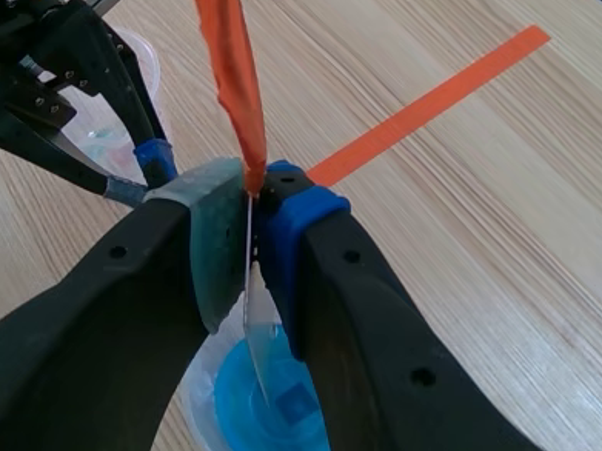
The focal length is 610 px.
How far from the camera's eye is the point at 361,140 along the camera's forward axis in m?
0.44

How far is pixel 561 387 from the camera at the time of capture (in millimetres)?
373

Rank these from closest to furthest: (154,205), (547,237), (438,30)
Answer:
(154,205) < (547,237) < (438,30)

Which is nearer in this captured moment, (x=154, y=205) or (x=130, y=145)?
(x=154, y=205)

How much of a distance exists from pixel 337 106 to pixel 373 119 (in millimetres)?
29

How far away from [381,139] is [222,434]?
0.23 meters

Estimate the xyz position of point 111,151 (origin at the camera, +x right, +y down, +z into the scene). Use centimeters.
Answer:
(-14.0, -5.5, 44.4)

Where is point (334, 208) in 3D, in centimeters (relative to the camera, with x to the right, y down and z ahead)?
(0.6, -0.3, 10.3)

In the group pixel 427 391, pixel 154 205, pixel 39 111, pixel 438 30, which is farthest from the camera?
pixel 438 30

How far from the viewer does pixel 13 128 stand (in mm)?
262

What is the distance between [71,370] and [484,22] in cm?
48.0

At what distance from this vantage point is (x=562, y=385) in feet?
1.22

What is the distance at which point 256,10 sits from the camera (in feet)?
1.62

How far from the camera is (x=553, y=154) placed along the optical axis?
0.43 m

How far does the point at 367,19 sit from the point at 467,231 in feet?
0.65

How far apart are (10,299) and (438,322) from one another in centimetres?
28.2

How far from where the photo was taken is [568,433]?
14.30 inches

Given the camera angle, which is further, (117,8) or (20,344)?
(117,8)

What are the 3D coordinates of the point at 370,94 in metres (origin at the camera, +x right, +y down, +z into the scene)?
(0.053, -0.101, 0.457)

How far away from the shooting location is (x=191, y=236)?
0.10 m

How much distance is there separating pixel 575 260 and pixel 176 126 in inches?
11.77

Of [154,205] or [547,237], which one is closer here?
[154,205]

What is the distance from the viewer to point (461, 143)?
438mm
